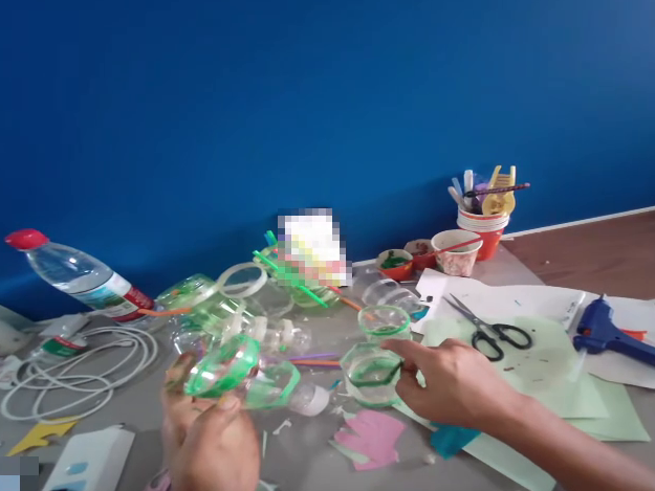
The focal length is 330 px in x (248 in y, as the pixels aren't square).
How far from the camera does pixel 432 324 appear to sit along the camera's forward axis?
1.364ft

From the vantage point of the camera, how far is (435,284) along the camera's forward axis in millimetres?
483

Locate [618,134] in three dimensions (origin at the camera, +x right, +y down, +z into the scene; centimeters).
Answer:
(48.3, -24.5, 53.8)

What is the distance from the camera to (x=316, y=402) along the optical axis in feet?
0.88

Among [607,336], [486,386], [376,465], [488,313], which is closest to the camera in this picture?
[486,386]

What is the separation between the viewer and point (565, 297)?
404 mm

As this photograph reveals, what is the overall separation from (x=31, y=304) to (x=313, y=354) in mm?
508

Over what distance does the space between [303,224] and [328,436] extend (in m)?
0.35

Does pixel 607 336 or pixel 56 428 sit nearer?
pixel 607 336

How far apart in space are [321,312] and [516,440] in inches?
13.10

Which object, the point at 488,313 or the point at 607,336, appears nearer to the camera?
the point at 607,336

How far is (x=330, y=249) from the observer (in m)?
0.48

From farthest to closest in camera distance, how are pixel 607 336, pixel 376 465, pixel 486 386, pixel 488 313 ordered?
pixel 488 313
pixel 607 336
pixel 376 465
pixel 486 386

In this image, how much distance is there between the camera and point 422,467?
0.868 ft

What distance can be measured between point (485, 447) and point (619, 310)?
0.29 metres

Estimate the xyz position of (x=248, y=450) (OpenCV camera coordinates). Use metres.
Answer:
(-0.063, 0.211, 0.240)

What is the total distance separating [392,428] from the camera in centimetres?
30.6

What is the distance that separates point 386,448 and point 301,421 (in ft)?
0.34

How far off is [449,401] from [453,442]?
11.9cm

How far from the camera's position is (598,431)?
0.25 m

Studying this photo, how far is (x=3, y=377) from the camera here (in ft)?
1.73

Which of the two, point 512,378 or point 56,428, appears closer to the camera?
point 512,378

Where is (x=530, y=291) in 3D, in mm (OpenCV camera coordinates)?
(288, 85, 432)
